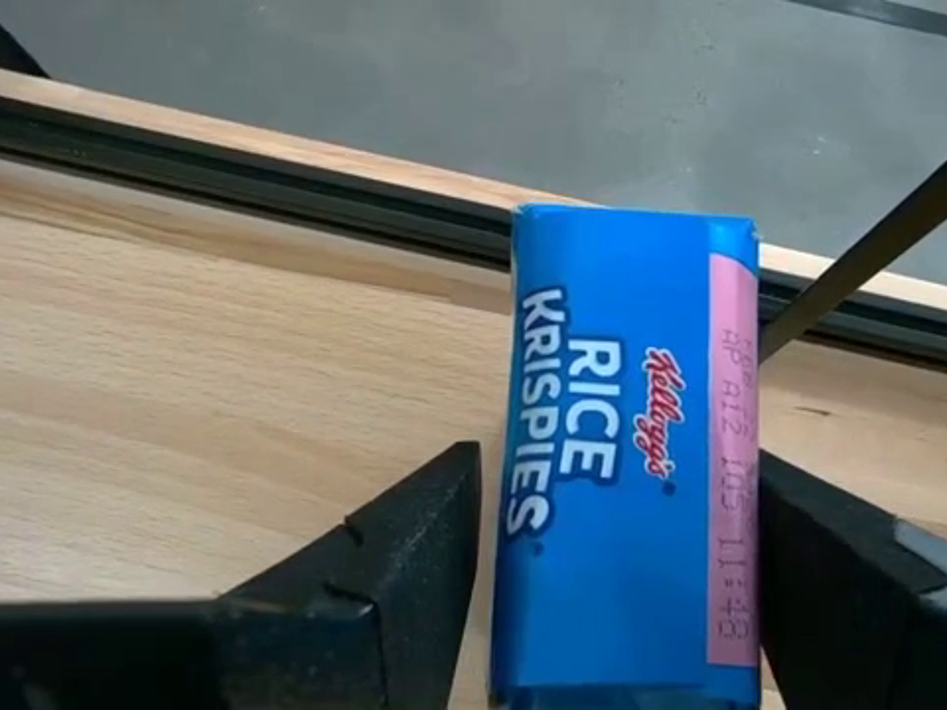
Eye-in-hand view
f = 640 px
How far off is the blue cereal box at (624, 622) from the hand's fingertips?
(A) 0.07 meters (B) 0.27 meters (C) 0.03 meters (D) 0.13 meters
(C)
